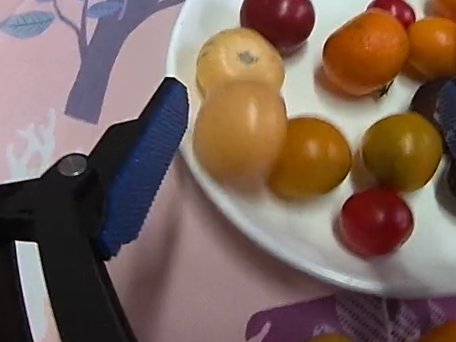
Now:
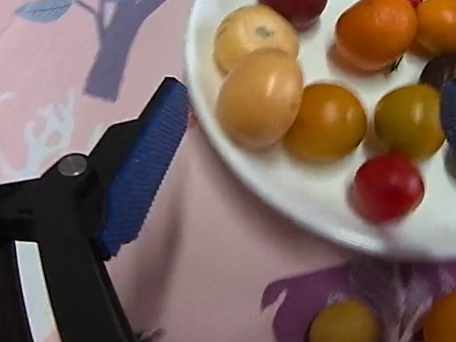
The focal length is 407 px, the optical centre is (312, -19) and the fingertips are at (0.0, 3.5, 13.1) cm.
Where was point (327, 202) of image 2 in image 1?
[311, 238]
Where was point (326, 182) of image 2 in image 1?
[309, 218]
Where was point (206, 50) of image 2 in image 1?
[188, 74]
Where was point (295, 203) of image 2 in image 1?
[278, 240]
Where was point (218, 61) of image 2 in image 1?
[200, 85]
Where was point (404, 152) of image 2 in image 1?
[393, 184]
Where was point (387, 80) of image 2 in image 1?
[377, 105]
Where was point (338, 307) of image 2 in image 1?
[324, 339]
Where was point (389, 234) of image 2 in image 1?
[376, 268]
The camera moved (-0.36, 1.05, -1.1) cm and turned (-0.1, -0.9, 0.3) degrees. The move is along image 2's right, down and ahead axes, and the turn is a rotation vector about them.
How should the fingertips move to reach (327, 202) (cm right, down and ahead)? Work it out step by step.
Match in image 1: (311, 238)
Lens distortion: too large to triangulate
Depth by eye ≈ 15.7 cm
Right of the camera ≈ 0.7 cm
Down from the camera ≈ 9.6 cm
From the fingertips = (right, down, depth) - fingertips = (0.7, 9.6, 15.7) - (0.0, 3.5, 13.1) = (0.7, 6.1, 2.6) cm
Would the fingertips close on that exact spot? no
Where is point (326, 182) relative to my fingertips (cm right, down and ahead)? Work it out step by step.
Match in image 1: (309, 218)
Lens distortion: too large to triangulate
Depth by eye ≈ 17.0 cm
Right of the camera ≈ 0.6 cm
Down from the camera ≈ 9.2 cm
From the fingertips = (right, down, depth) - fingertips = (0.6, 9.2, 17.0) - (0.0, 3.5, 13.1) = (0.6, 5.7, 3.9) cm
Would the fingertips close on that exact spot? no
